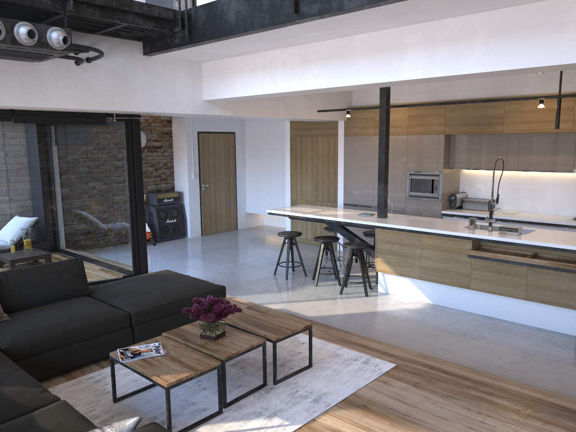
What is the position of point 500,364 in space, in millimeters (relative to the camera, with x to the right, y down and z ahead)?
(1832, 1209, 4291)

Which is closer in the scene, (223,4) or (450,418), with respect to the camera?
(450,418)

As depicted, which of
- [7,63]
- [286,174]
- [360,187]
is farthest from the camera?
[286,174]

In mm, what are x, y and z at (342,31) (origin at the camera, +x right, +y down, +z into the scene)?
(488, -1708, 4439)

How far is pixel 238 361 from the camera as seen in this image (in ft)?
12.8

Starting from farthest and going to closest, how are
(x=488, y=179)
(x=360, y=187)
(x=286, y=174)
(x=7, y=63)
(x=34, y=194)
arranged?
(x=286, y=174) > (x=360, y=187) > (x=488, y=179) > (x=34, y=194) > (x=7, y=63)

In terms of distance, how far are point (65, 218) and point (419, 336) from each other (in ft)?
13.7

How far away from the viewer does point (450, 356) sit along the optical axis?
446cm

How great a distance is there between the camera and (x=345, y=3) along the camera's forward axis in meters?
3.67

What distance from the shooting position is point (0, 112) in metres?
4.91

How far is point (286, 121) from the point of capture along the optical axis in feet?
30.6

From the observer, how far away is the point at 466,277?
5.48 m

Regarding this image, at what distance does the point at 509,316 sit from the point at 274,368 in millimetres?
3037

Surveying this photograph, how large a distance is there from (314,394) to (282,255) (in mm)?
5162

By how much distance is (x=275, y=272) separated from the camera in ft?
23.7

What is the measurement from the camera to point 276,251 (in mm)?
8781

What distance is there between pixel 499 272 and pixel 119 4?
179 inches

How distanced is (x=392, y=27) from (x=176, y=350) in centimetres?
317

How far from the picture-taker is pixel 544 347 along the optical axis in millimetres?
4620

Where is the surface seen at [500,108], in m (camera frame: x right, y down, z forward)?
(2.85, -1.54, 6.70)

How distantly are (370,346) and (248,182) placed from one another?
726cm

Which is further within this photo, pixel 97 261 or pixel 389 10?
pixel 97 261

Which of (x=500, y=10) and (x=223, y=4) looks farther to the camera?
(x=223, y=4)
